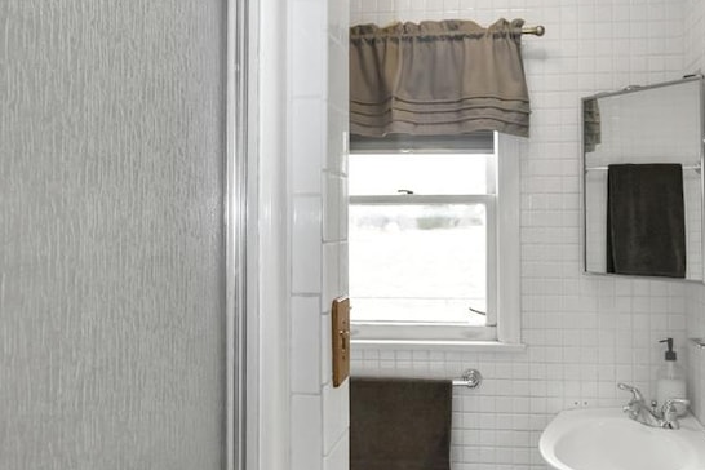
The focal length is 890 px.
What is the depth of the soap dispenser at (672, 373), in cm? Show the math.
Endpoints: (667, 337), (667, 406)
True size ≈ 22.8 cm
Size in pixels = 406 − 337 = 69 px
Depth = focal length × true size / size in pixels = 890 × 22.8 / 69 = 294.1 cm
